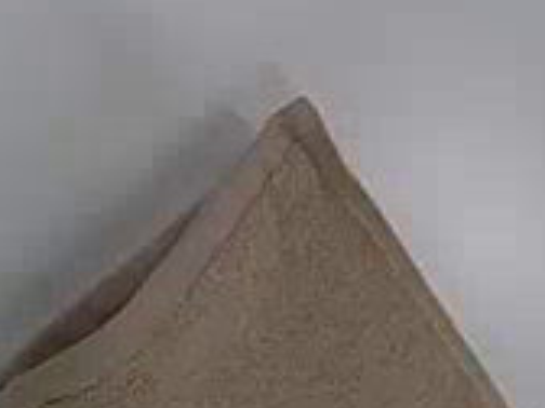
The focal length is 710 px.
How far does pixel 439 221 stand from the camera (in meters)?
0.33

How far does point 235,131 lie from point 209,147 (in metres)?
0.01

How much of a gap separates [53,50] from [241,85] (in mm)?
75

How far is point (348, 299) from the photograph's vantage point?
30.4 cm

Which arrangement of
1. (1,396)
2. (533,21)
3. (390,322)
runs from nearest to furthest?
(1,396) → (390,322) → (533,21)

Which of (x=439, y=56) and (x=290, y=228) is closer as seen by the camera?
(x=290, y=228)

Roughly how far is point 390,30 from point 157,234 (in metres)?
0.15

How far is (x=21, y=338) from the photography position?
23.9 centimetres

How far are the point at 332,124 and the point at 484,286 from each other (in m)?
0.12

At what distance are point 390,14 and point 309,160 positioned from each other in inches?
3.32

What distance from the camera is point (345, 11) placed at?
0.31m

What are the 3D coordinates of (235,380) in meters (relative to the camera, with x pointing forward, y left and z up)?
(0.276, 0.015, -0.069)

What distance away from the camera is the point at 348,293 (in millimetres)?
304

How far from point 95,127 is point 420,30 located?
16.3 centimetres

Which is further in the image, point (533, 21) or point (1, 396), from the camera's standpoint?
point (533, 21)

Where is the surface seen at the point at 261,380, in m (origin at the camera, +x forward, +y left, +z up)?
(0.282, 0.005, -0.071)

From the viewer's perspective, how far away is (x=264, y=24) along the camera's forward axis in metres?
0.29

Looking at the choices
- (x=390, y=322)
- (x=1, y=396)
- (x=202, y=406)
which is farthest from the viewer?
(x=390, y=322)

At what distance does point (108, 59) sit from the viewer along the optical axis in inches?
10.07

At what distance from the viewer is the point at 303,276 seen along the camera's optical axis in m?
0.29

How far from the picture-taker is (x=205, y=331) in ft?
0.88

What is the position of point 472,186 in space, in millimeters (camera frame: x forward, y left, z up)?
(343, -97, 9)

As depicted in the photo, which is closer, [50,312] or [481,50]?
[50,312]
